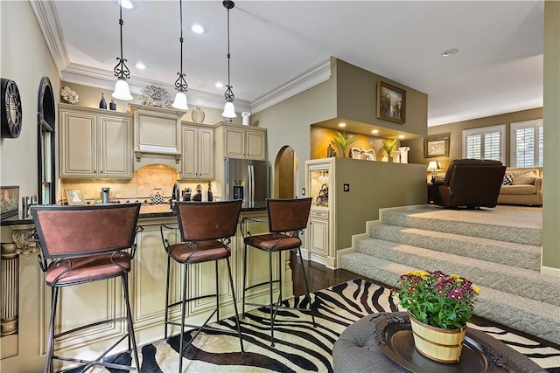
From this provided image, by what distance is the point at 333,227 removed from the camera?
3959 mm

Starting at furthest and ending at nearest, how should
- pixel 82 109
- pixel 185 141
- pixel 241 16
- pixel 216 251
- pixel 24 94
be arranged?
pixel 185 141 > pixel 82 109 > pixel 241 16 > pixel 24 94 > pixel 216 251

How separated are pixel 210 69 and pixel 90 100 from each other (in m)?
2.13

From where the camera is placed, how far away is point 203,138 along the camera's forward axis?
16.7 feet

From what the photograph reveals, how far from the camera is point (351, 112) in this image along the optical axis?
415 centimetres

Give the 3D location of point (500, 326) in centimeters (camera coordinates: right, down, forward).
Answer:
(202, 128, 229)

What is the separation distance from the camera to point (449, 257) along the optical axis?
3170 millimetres

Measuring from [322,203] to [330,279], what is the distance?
131 cm

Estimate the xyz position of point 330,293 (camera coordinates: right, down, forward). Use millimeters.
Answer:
(590, 1262, 2938)

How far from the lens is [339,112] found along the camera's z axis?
3.98 meters

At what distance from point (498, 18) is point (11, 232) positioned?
197 inches

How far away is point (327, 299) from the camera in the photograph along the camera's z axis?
279 cm

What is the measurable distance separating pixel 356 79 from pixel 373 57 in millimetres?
413

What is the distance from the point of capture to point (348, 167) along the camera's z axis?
4098mm

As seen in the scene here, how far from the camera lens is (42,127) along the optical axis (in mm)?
3189

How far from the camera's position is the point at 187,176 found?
16.1 ft

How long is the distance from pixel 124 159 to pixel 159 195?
91cm

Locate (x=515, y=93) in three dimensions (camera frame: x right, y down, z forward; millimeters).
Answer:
(5110, -2029, 5430)

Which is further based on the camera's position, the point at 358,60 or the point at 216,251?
the point at 358,60

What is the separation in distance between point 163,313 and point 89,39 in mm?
3598

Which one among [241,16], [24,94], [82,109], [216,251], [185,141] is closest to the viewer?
[216,251]

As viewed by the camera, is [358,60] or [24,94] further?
[358,60]

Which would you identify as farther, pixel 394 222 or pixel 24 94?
pixel 394 222
